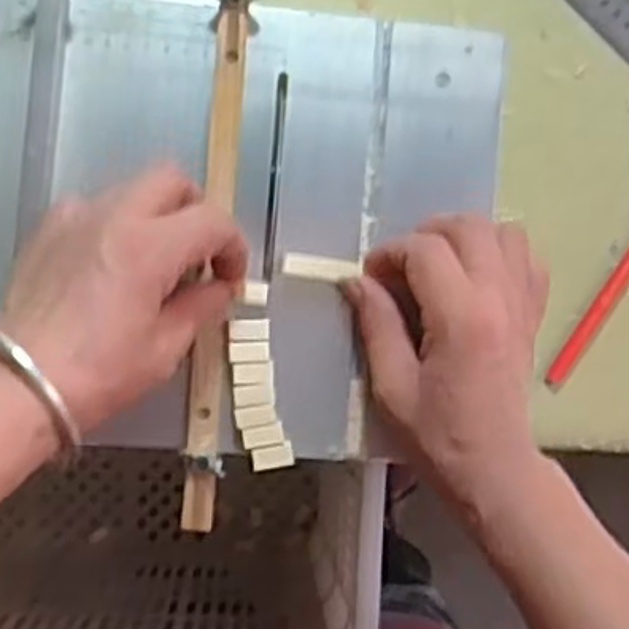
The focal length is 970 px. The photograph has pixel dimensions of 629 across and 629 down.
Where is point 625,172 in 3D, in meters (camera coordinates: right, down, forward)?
(0.195, -0.090, 0.606)

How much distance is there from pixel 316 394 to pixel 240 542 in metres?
0.53

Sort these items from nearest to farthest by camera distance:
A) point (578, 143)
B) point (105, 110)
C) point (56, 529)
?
point (105, 110)
point (578, 143)
point (56, 529)

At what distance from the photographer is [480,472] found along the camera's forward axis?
0.44 meters

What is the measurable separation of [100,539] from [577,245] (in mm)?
583

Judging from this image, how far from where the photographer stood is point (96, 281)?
1.319 feet

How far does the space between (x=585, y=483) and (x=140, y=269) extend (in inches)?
43.18

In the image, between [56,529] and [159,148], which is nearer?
[159,148]

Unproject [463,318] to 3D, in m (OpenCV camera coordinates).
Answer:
(0.066, 0.002, 0.433)

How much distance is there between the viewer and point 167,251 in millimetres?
414

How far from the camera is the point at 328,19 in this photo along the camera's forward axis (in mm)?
497

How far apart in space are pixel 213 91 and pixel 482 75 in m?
0.14

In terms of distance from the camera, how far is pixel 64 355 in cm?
39.1

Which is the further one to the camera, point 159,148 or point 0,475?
point 159,148

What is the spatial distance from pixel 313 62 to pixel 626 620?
0.30m

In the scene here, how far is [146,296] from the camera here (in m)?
0.41

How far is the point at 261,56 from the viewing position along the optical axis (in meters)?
0.49

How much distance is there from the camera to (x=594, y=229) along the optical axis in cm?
60.5

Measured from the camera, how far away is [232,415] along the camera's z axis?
0.49 metres

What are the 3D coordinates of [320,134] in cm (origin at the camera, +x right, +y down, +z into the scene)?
(0.3, -9.3, 49.8)

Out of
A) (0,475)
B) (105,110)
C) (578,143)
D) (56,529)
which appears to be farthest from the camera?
(56,529)

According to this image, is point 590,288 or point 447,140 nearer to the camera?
point 447,140

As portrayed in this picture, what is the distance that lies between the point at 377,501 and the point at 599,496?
2.641 feet
